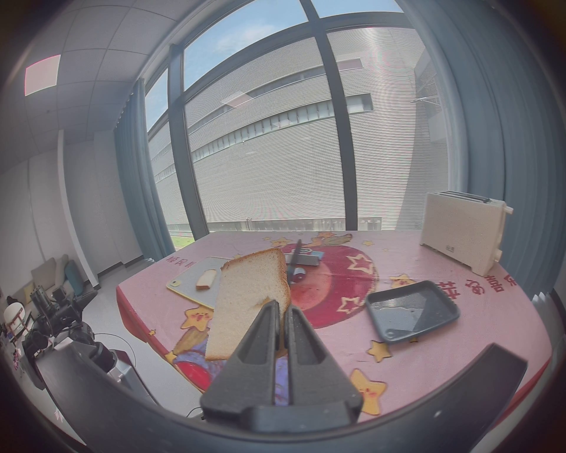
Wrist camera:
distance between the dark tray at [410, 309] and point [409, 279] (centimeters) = 9.9
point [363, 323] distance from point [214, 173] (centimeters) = 146.1
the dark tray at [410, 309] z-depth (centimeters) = 19.2
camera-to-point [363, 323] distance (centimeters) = 20.8
